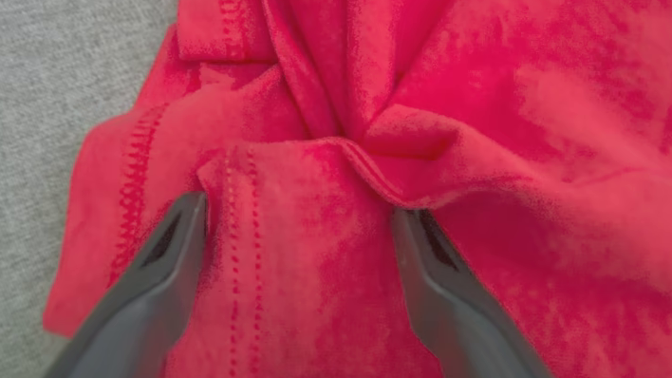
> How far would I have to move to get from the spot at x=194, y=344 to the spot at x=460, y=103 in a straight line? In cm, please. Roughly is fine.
Estimated: 8 cm.
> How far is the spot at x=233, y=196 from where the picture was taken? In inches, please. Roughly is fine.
Its depth is about 4 in.
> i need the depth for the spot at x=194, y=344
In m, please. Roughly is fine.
I'd say 0.09 m.
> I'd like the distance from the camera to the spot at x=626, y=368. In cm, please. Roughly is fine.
About 10 cm from the camera.
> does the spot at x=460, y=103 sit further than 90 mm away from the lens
Yes.
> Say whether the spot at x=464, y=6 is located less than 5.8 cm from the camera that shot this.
No.
